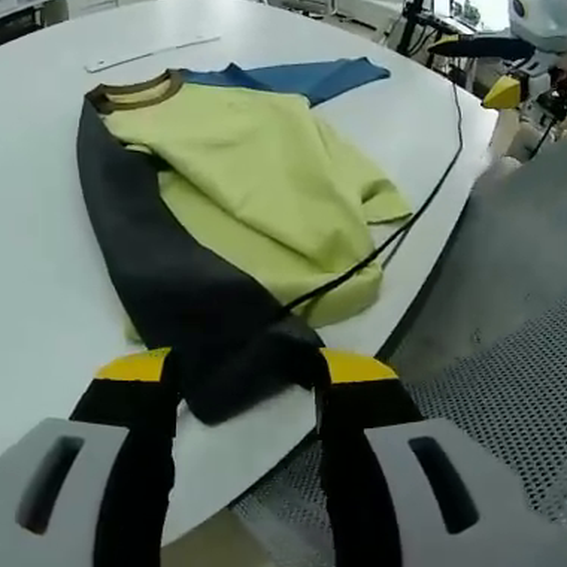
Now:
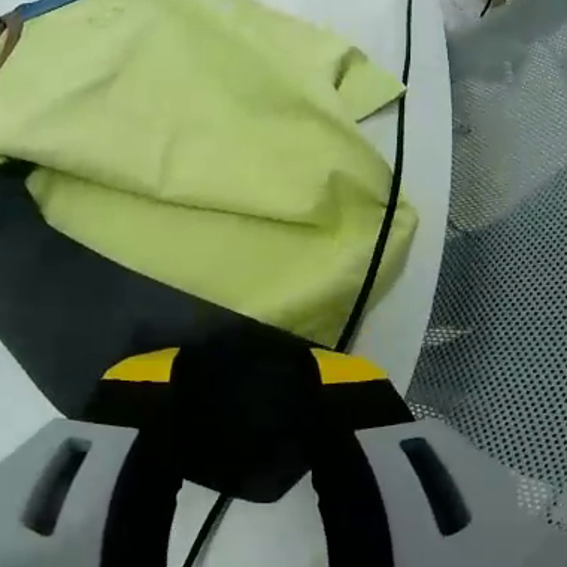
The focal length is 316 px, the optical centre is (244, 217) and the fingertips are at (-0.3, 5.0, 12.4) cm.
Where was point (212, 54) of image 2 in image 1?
[296, 155]
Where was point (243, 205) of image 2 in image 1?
[279, 236]
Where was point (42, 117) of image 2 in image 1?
[182, 143]
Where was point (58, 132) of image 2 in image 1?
[191, 156]
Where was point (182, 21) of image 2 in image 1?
[286, 129]
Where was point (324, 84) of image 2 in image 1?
[356, 194]
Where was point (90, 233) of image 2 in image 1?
[185, 216]
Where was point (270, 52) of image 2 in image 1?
[330, 166]
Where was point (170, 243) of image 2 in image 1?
[229, 239]
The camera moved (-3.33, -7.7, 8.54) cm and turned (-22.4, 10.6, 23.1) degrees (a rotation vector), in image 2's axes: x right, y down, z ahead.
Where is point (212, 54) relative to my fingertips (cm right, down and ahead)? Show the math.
Same point in image 1: (296, 155)
Lens distortion: too large to triangulate
Depth ≈ 18.2 cm
Right of the camera ≈ -2.1 cm
Down from the camera ≈ -10.4 cm
Offset = (right, down, depth) - fingertips = (-2.1, -10.4, 18.2) - (-0.3, 5.0, 12.4) = (-1.8, -15.4, 5.8) cm
If I closed now, would that point be between the fingertips? no
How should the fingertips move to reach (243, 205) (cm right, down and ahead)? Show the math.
Same point in image 1: (279, 236)
Lens distortion: small
With the camera's turn undone = (279, 236) rotated by (22.4, -10.6, -23.1) degrees = (200, 107)
Parallax in y = 107 - 205 = -98 px
Pixels from centre = 107 - 217 = -110 px
Depth = (focal length * move down - pixels from centre * move ahead) / parallax = (316 * (-7.7) - (-110) * 8.54) / (-98) = (-2433.2 - (-939.4)) / (-98) = -1493.8 / (-98) = 15.2 cm
Right of the camera = (x - centre x) * depth / focal length = (243 - 244) * 15.2 / 316 = 0.0 cm
Down from the camera = (y - centre y) * depth / focal length = (205 - 217) * 15.2 / 316 = -0.6 cm
Offset = (right, down, depth) - fingertips = (0.0, -0.6, 15.2) - (-0.3, 5.0, 12.4) = (0.3, -5.6, 2.8) cm
If I closed now, would that point be between the fingertips? no
